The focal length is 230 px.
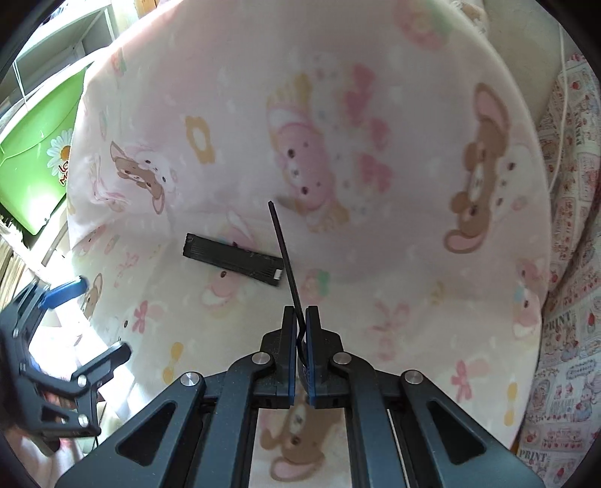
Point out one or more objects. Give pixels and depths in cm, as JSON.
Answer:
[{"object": "cushion", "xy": [376, 113], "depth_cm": 8.4}, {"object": "thin black strip", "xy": [284, 248], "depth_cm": 13.9}]

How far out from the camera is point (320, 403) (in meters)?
0.066

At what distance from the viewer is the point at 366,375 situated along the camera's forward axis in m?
0.069

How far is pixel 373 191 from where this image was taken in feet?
0.375

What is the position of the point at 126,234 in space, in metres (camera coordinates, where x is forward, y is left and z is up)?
(0.230, 0.218, 0.024)

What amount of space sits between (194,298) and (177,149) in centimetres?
11.8

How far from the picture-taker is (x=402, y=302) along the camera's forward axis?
0.482 feet

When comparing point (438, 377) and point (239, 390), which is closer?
point (239, 390)

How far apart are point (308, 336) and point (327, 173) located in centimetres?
7.8

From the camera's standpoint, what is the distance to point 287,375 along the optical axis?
0.073 m

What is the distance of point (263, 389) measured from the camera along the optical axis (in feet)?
0.220

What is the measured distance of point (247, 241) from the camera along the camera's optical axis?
179 mm

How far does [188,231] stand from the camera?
0.657 feet

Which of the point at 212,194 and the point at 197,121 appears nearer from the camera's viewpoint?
the point at 197,121

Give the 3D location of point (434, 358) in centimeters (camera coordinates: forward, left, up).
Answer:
(12.5, -9.1, -7.1)

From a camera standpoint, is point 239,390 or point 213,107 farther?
point 213,107

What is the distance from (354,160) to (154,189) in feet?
0.616

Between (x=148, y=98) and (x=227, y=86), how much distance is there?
0.069 meters
